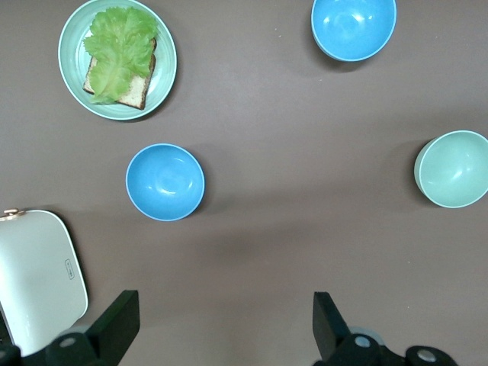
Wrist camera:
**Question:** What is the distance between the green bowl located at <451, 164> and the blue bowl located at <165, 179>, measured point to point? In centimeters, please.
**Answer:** Taking depth into account, the green bowl located at <451, 164> and the blue bowl located at <165, 179> are 53.8 cm apart.

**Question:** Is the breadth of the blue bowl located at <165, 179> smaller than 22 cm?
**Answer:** yes

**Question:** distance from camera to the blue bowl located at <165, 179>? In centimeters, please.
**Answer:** Seen from the camera, the blue bowl located at <165, 179> lies at a depth of 54.4 cm.

